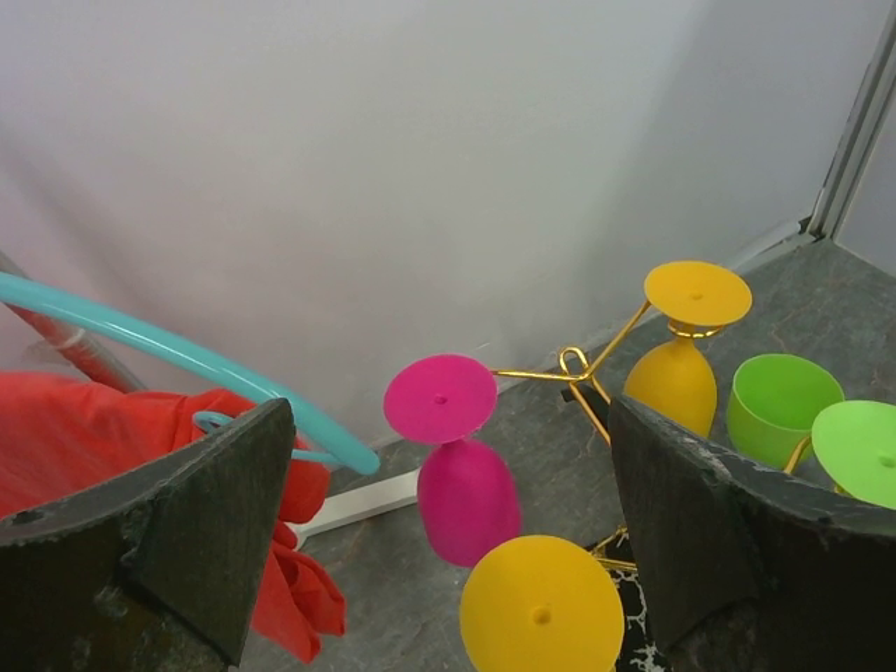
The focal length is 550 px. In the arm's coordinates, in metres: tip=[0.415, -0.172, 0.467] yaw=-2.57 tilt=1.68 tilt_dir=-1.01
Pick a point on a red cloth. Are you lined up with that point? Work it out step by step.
Red cloth: pixel (73, 433)
Spot straight below the gripper: (506, 612)
Error right in the image ≈ -0.190 m
Error up in the image ≈ 0.057 m
Image right, in the arm's axes = (cos(yaw), sin(yaw)) = (cos(-2.57), sin(-2.57)) = (-0.841, -0.541)
Image up, in the arm's axes = (-sin(yaw), cos(yaw)) = (0.541, -0.841)
Move = error right × image right + error up × image up = -0.190 × (-0.841, -0.541) + 0.057 × (0.541, -0.841) = (0.191, 0.055) m
Goal = tip + move = (0.415, -0.172) + (0.191, 0.055) = (0.606, -0.117) m
Distance to move = √(0.191² + 0.055²) = 0.199 m
Lined up (within 0.02 m)? 0.199 ≥ 0.02, so no
